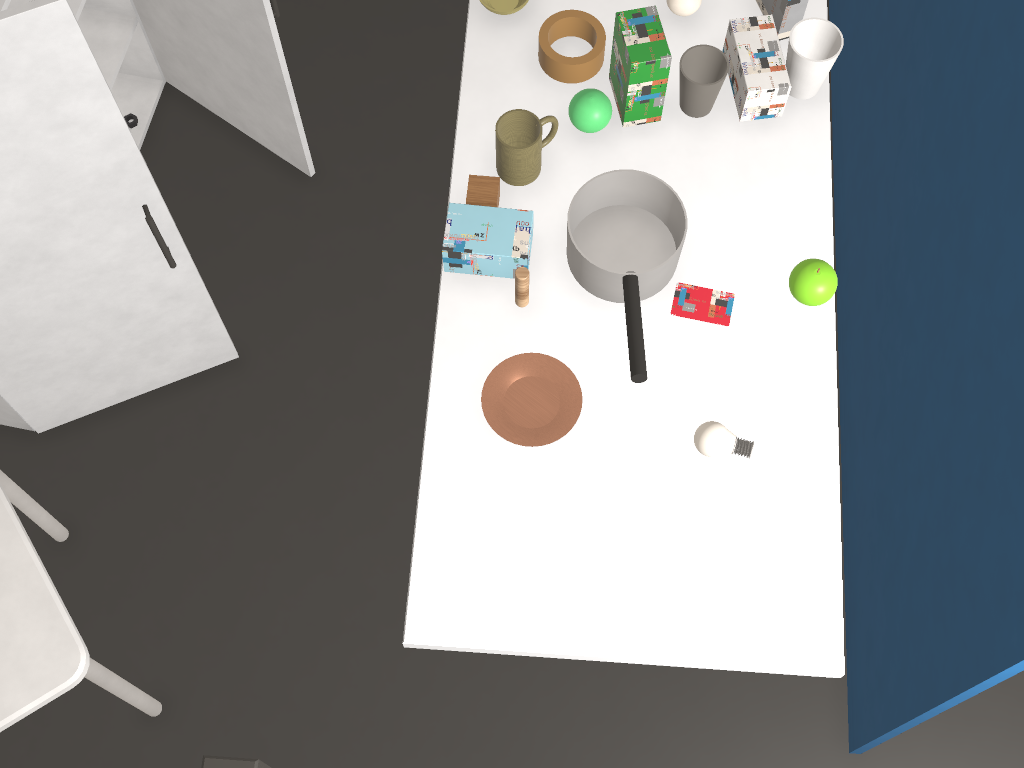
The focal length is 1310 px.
Question: If I'm looking through this camera, how far away is the box at column 487, row 240?
Answer: Around 6.1ft

Question: How far away from the viewer does point column 850, row 474 sit?
Answer: Around 7.9ft

Question: distance from the cylinder at column 522, row 287 to the box at column 487, row 240?
Answer: Around 0.3ft

Question: What distance separates the card at column 702, row 304 from the camera?
Answer: Around 6.2ft

